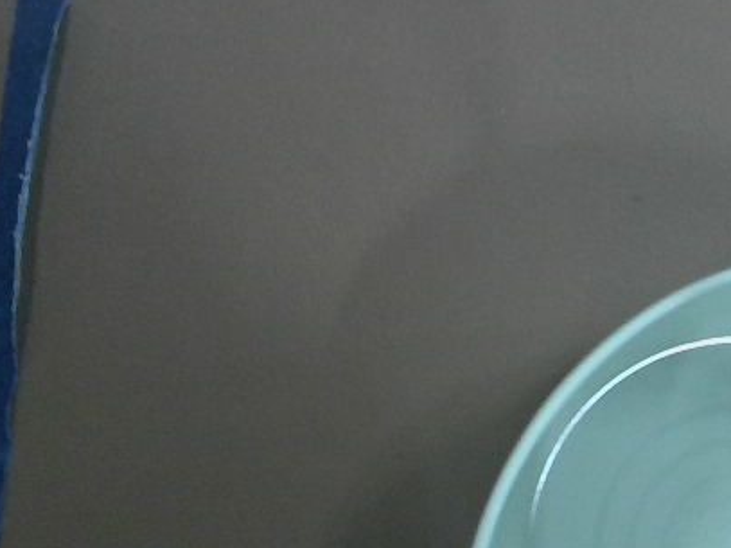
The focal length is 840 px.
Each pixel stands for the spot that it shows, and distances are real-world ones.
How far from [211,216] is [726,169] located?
0.338 ft

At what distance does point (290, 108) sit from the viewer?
16.5cm

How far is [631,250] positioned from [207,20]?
9.5 cm

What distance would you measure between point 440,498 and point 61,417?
0.244 feet

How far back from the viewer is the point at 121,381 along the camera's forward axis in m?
0.167

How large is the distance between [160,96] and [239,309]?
44mm

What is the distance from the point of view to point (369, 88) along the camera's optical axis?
0.539 feet

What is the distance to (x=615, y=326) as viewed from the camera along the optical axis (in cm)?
16.3

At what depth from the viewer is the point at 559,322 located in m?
0.164

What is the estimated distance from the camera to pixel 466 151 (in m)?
0.164

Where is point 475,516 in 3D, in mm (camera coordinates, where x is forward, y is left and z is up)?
(165, -22, -48)

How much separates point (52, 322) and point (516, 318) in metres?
0.089

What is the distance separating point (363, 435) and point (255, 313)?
32mm

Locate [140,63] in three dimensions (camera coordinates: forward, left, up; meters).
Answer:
(0.165, 0.043, 0.041)

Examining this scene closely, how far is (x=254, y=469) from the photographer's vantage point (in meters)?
0.166

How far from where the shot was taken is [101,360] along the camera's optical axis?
0.167 meters

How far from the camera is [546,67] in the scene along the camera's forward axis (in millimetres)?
163

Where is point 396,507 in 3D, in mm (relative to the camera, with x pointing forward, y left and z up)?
(165, -6, -46)
